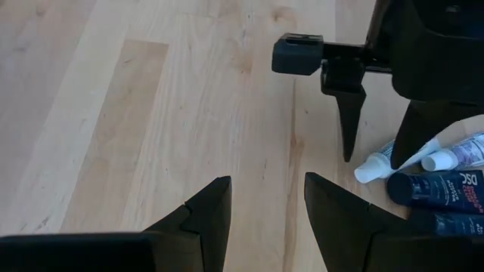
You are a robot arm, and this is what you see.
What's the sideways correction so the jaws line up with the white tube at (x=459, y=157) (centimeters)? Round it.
19 to the right
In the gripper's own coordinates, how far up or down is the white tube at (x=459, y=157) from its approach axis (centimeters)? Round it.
4 down
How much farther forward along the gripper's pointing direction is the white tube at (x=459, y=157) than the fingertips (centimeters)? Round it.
11
